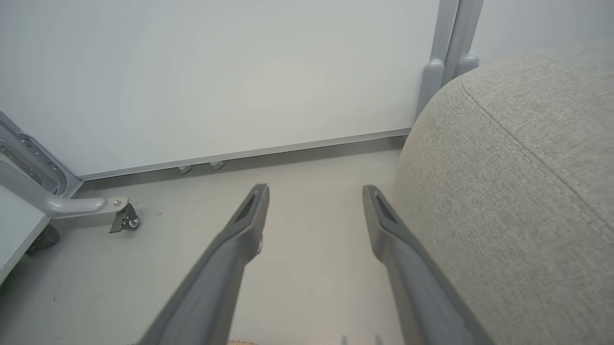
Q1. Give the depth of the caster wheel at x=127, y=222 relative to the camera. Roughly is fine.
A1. 52cm.

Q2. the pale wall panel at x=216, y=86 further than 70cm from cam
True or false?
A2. False.

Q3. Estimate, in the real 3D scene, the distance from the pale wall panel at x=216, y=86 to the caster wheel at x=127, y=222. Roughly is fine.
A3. 37cm.

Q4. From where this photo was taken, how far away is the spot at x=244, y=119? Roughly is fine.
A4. 51cm.

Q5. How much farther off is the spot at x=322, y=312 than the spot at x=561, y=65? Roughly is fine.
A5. 19cm.

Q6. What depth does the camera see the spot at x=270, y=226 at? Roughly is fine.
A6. 49cm.

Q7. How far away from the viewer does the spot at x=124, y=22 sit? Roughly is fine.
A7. 37cm.

